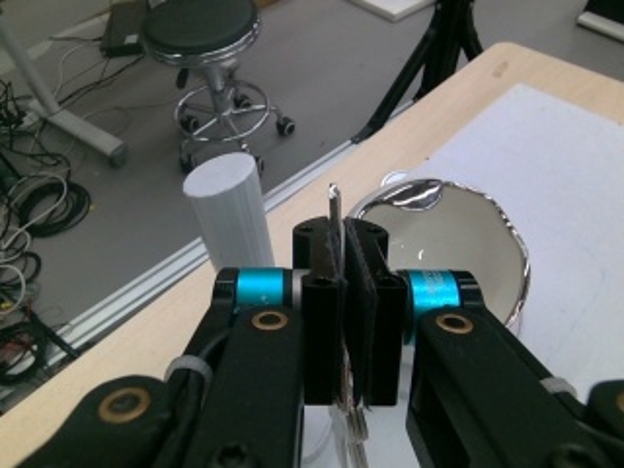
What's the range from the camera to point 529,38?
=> Around 1784 millimeters.
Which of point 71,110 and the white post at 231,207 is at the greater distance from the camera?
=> Point 71,110.
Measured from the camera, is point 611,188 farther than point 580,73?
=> No.
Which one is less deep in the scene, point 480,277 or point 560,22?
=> Point 480,277.
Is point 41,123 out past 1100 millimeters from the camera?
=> Yes.
